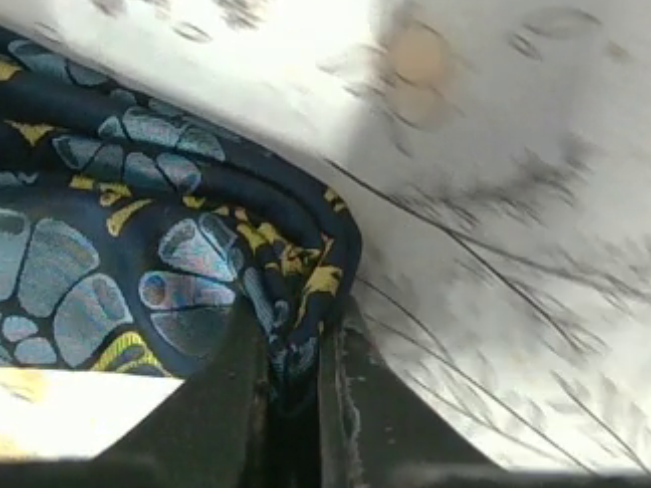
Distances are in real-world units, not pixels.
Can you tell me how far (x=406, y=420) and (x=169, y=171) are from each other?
79 mm

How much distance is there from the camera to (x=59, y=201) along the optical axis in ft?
0.514

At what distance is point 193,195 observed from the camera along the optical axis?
153 millimetres

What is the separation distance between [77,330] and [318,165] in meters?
0.056

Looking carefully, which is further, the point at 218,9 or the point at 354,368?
the point at 218,9

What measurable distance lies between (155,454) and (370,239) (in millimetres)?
77

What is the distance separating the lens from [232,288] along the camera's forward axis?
14.6 cm

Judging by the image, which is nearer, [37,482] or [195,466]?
[37,482]

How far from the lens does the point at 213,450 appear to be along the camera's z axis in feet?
0.265

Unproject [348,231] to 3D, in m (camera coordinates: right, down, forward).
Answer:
(0.004, -0.002, 0.145)

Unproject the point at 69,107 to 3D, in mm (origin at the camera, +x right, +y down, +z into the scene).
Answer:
(-47, -25, 159)

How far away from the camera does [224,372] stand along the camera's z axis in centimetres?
10.3

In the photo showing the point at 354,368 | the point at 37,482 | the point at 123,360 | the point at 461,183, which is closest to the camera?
the point at 37,482

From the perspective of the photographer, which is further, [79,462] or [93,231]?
[93,231]

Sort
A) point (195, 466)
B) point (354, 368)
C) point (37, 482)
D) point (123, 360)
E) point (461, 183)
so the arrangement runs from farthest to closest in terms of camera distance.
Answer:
point (123, 360) → point (461, 183) → point (354, 368) → point (195, 466) → point (37, 482)

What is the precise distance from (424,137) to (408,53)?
0.045 feet

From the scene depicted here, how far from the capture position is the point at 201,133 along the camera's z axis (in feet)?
0.501

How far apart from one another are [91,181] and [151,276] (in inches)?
0.83

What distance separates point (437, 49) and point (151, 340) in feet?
0.241

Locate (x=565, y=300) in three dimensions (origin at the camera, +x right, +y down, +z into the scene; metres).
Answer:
(0.038, 0.009, 0.139)

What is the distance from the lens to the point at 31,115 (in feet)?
0.531

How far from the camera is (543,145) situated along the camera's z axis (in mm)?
129

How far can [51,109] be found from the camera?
0.160 meters
